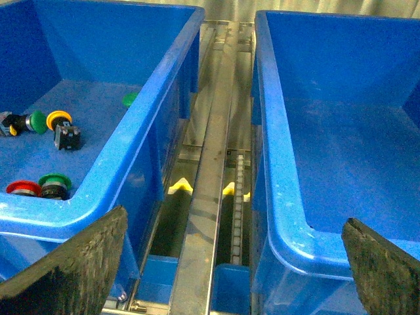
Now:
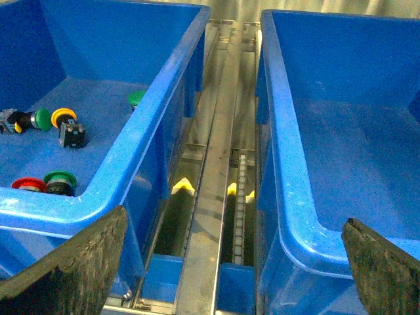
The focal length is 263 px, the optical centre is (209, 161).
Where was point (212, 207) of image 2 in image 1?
[207, 208]
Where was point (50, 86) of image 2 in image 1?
[45, 89]
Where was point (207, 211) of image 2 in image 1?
[202, 212]
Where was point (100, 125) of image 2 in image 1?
[95, 127]
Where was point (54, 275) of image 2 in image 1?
on the gripper
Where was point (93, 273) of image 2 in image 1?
on the gripper
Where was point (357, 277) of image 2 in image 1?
on the gripper
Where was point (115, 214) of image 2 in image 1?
on the gripper
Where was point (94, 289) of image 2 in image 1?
on the gripper
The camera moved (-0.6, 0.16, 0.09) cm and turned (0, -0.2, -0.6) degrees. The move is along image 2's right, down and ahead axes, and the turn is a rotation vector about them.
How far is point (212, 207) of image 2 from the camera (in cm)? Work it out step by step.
In image 1: (207, 208)
Lens distortion: small
Without the rotation = (207, 208) rotated by (0, 0.2, 0.6) degrees = (207, 208)
Shift in x = 207 - 212 = -5 px, too small to triangulate
Depth ≈ 32.1 cm
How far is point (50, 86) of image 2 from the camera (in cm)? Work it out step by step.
In image 1: (45, 89)
Lens distortion: small
Without the rotation = (45, 89) rotated by (0, 0.2, 0.6) degrees = (47, 87)
Shift in x = 47 - 50 = -3 px, too small to triangulate
Depth ≈ 54.8 cm
